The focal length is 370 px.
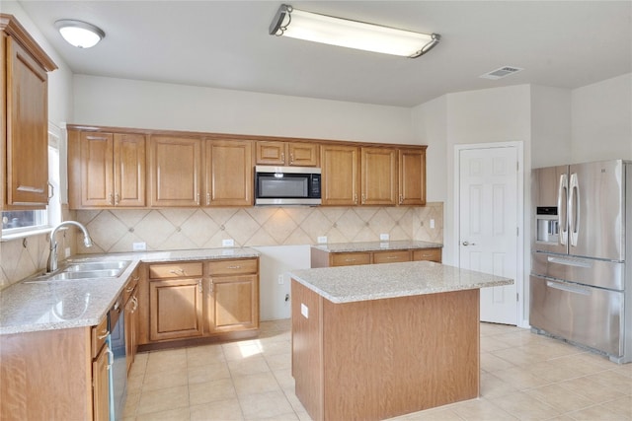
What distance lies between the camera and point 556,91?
13.8 feet

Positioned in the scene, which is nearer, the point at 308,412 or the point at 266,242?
the point at 308,412

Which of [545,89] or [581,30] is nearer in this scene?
[581,30]

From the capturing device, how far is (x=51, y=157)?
326 centimetres

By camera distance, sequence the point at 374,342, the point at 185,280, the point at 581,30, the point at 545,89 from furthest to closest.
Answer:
the point at 545,89, the point at 185,280, the point at 581,30, the point at 374,342

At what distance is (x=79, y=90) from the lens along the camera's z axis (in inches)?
147

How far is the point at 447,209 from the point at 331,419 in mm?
3046

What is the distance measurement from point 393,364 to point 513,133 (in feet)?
10.3

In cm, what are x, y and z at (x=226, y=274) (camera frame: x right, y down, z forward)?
(-89, 64, 364)

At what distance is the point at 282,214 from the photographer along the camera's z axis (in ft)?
14.6

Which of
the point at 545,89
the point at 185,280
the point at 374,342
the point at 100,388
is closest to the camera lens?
the point at 100,388

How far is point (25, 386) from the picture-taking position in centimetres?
156

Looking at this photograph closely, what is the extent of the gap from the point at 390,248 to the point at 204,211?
217cm

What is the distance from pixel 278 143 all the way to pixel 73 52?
2033 millimetres

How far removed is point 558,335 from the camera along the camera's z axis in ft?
12.0

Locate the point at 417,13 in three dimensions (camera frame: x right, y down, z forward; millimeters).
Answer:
(705, -1375, 2551)

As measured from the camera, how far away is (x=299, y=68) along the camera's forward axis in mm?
3596

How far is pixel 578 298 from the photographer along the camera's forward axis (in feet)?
11.4

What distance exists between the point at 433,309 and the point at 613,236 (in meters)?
2.04

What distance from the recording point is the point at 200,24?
8.91 feet

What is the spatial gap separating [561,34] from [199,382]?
3.95 metres

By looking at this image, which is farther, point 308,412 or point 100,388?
point 308,412

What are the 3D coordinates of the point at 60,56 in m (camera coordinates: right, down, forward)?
(-2.29, -1.38, 3.29)
